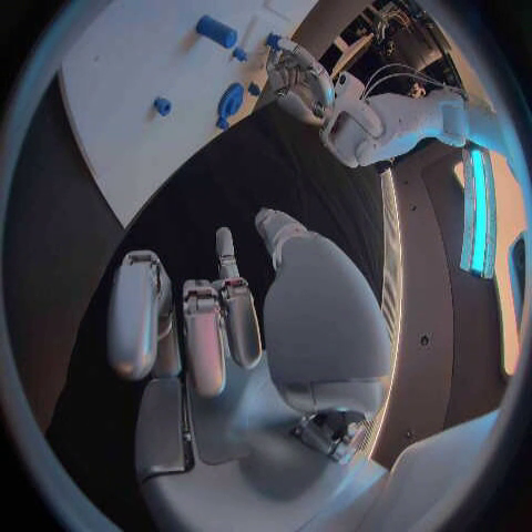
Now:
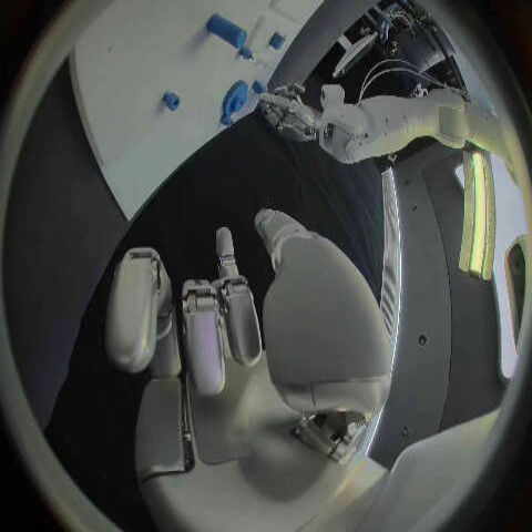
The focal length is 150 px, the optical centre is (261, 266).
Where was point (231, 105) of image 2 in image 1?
[226, 109]
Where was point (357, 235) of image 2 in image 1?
[357, 236]
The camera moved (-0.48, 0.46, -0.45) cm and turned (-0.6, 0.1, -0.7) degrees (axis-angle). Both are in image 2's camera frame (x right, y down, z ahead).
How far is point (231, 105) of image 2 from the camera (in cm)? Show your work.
Match in image 1: (226, 109)
Lens distortion: too large to triangulate
Depth by eye ≈ 20.9 cm
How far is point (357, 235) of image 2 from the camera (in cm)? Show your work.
Match in image 1: (357, 236)
Lens distortion: too large to triangulate
Depth by eye ≈ 129.8 cm
